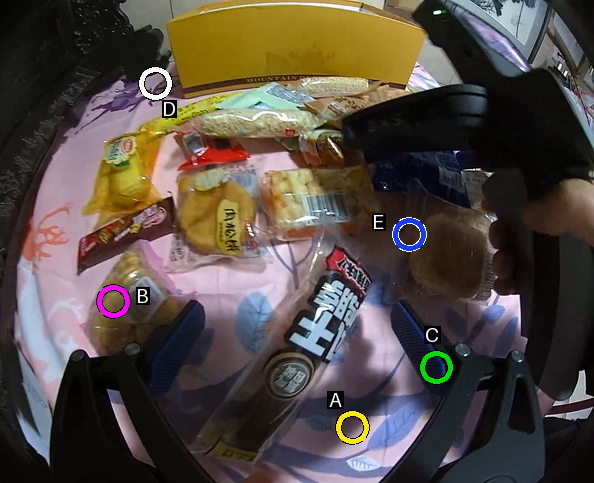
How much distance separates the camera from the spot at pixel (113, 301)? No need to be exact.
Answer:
~104 millimetres
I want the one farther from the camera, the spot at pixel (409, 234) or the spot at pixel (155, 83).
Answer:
The spot at pixel (155, 83)
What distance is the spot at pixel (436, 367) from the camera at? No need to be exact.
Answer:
~61 millimetres
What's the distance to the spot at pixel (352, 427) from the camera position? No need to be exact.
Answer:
~106 millimetres
